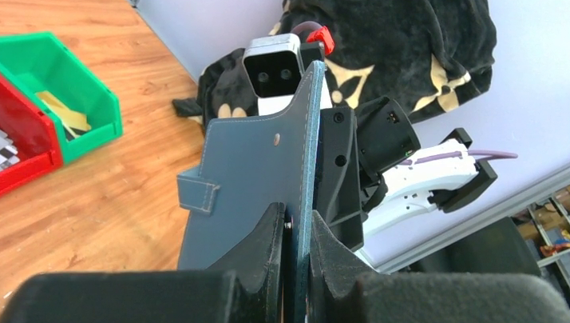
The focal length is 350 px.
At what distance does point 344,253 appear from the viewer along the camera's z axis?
91 mm

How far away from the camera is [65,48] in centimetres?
55.2

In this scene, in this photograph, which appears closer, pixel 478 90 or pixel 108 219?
pixel 108 219

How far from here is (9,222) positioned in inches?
16.98

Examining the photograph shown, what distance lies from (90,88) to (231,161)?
1.619ft

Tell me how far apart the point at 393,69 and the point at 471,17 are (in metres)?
0.158

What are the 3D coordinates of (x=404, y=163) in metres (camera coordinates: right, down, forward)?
(0.150, 0.003, 0.426)

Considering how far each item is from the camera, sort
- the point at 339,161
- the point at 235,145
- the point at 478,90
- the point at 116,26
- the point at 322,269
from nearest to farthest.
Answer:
the point at 322,269 < the point at 235,145 < the point at 339,161 < the point at 478,90 < the point at 116,26

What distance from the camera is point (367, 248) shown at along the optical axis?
95.2cm

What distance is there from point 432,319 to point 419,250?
0.948 m

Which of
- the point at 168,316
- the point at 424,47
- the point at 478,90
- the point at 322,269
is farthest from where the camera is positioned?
the point at 478,90

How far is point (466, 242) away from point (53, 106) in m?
2.679

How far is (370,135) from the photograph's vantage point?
1.057 feet

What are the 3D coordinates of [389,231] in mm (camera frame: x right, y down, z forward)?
(281, 188, 911)

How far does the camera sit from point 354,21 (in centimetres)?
58.2

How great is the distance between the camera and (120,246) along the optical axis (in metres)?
0.508

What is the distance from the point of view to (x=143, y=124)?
68.1 cm

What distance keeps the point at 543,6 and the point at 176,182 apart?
2.532ft

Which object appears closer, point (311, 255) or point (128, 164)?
point (311, 255)

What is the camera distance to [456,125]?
0.764 meters

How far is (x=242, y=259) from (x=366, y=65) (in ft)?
1.858

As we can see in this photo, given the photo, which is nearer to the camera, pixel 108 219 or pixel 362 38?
pixel 108 219

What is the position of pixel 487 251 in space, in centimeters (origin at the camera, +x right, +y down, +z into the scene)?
(144.9, 64.3, 237.3)
